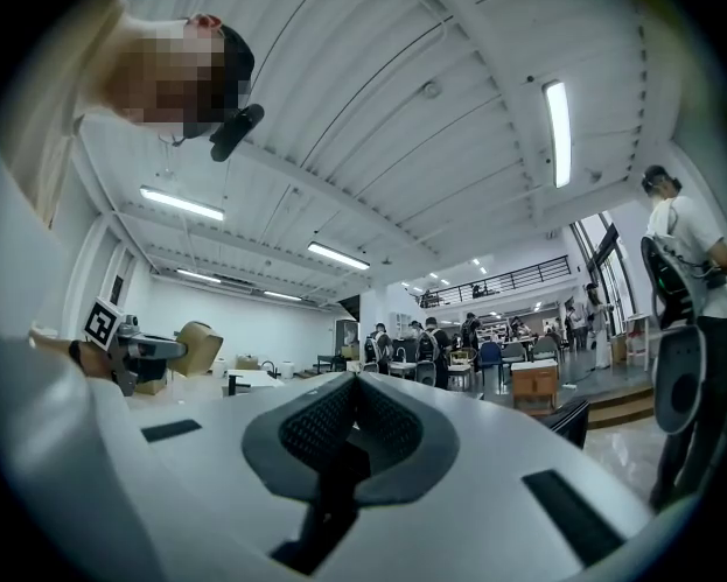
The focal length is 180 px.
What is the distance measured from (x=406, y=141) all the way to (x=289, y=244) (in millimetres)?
2539

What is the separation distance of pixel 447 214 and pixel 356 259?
1606 millimetres

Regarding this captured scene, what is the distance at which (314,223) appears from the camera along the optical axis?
8.347ft

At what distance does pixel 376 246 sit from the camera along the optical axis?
10.382 ft

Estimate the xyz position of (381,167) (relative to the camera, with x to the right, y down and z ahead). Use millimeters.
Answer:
(192, -1320, 1651)

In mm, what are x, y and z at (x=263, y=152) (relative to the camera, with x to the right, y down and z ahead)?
(-992, -1373, 1328)

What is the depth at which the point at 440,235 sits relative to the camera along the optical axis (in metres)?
2.776

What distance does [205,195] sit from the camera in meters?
1.765

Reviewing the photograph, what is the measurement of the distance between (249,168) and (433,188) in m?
2.178

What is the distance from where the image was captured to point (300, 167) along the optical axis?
5.266ft

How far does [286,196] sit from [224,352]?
16.078 feet

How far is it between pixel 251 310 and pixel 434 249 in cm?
522.6

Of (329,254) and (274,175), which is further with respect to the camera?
(329,254)

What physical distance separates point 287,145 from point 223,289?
481.8 centimetres

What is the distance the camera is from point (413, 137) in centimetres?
130.3

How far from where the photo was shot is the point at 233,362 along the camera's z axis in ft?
14.276

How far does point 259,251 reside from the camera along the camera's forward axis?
9.968 ft

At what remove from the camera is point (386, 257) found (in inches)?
138.48

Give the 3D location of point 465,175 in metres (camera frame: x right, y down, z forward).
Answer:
(1.174, -1.318, 1.653)

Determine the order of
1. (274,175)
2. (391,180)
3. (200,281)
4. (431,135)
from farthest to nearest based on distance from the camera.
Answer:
(200,281) → (391,180) → (274,175) → (431,135)

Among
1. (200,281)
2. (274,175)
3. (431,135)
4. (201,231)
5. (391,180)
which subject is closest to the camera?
(431,135)

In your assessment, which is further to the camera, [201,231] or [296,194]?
[201,231]

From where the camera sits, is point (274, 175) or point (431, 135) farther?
point (274, 175)
